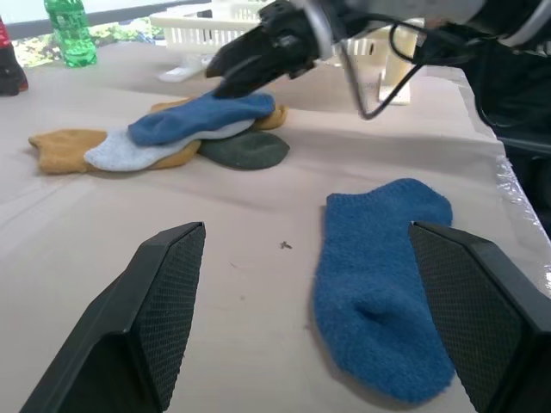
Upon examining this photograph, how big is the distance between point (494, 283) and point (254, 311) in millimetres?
136

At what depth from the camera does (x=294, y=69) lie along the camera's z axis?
11.41 inches

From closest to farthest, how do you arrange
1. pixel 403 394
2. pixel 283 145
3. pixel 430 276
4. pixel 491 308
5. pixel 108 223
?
pixel 491 308
pixel 430 276
pixel 403 394
pixel 108 223
pixel 283 145

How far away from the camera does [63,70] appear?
58.5 centimetres

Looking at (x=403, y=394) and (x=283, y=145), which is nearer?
(x=403, y=394)

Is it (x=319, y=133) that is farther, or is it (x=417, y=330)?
(x=319, y=133)

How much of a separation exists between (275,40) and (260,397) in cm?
25.5

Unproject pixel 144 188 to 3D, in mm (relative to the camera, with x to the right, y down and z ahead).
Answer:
(-111, -18, 285)

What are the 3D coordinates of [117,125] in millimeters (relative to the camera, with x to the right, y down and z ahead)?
(-184, -97, 389)

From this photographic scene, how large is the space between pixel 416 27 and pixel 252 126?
184mm

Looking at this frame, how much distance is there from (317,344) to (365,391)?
3.0 centimetres

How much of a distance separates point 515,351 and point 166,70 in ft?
2.106

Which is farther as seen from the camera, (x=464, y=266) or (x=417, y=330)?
(x=417, y=330)

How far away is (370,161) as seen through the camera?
12.70 inches

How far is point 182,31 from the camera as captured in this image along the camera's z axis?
0.465 m

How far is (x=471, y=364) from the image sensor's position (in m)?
0.072

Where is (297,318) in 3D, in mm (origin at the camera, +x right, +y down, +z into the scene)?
(11, 58, 179)

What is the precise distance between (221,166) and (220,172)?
0.011m

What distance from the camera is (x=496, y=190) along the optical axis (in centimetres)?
28.1

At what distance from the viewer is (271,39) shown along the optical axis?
0.909 ft

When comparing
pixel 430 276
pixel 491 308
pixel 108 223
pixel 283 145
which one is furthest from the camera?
pixel 283 145

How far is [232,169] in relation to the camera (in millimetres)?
312

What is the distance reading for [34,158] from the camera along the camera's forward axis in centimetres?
32.3
